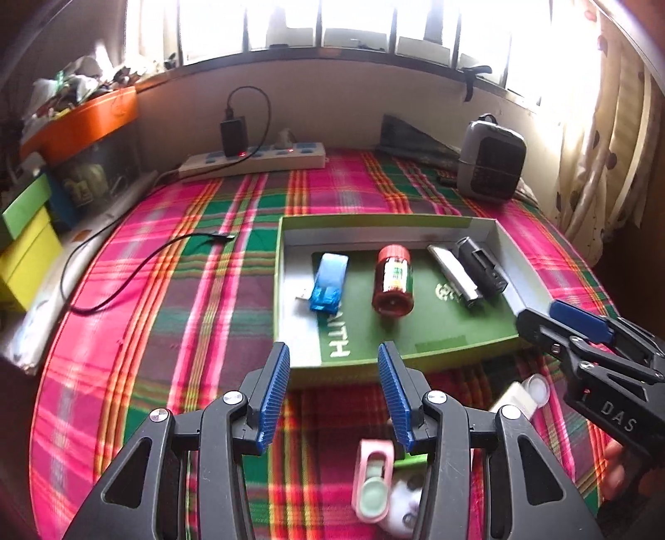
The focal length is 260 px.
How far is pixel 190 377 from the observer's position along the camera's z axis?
0.510 ft

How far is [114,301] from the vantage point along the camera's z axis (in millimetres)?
194

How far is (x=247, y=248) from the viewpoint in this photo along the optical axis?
0.25 m

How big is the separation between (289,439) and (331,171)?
377mm

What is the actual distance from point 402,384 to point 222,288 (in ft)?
0.59

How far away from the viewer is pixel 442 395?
0.07 m

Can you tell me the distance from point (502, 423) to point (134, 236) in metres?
0.39

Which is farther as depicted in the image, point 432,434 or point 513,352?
point 513,352

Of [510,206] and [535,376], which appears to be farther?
[510,206]

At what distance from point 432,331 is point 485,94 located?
1.808 ft

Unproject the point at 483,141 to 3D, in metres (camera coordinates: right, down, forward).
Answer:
(0.224, -0.209, 0.288)

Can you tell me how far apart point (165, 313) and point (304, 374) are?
14.4cm

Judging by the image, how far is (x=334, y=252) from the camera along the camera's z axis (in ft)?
0.80

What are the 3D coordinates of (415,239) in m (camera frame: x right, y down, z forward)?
(0.088, -0.045, 0.259)

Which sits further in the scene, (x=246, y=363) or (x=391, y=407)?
(x=246, y=363)

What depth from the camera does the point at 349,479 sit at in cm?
11.7

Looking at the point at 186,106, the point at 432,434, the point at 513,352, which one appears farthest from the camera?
the point at 186,106

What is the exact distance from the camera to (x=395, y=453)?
0.12m

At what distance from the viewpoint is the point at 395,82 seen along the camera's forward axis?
37.4 cm

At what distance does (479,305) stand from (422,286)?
5.8cm

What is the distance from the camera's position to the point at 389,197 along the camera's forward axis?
12.91 inches

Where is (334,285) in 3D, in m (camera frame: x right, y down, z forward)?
(0.002, 0.003, 0.196)

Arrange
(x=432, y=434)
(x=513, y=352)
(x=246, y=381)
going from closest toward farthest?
(x=432, y=434)
(x=246, y=381)
(x=513, y=352)
